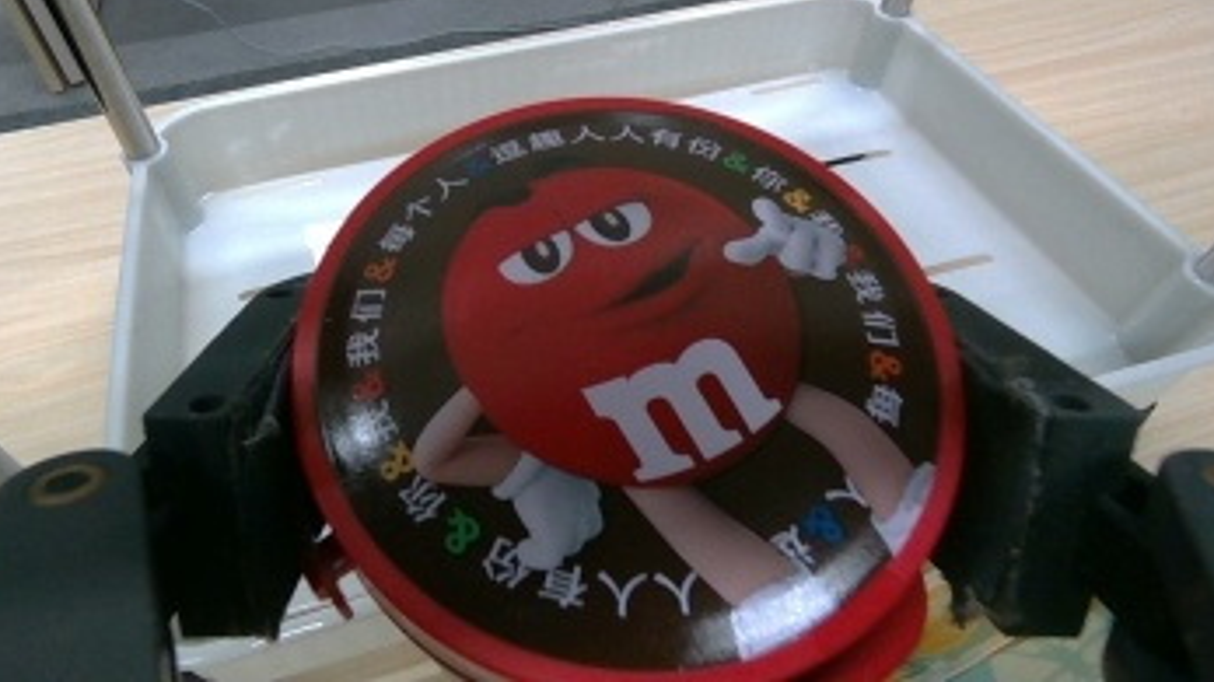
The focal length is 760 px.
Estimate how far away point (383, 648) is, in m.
0.22
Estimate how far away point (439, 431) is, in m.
0.07
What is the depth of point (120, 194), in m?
0.36
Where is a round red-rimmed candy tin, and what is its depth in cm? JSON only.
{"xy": [631, 400], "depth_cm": 7.4}
